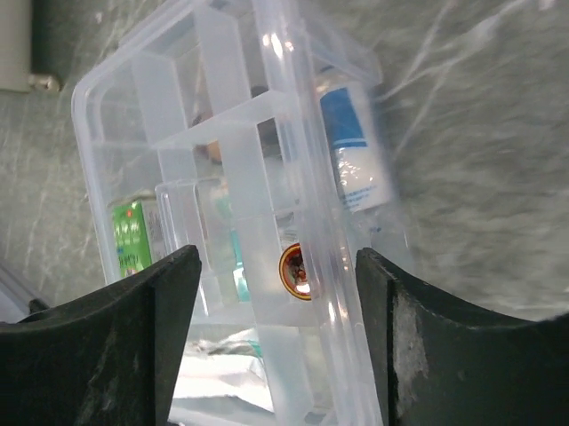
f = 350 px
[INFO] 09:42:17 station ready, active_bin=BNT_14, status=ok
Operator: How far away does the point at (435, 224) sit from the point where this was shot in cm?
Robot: 22.9
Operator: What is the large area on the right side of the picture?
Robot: It is a grey surface with pale streaks, a bit like marble.
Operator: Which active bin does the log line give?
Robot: The active bin is BNT_14.
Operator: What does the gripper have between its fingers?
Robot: The side of a clear plastic bin
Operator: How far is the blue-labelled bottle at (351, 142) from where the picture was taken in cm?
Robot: 19.0
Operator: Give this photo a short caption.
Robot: Clear plastic bin with assorted items inside
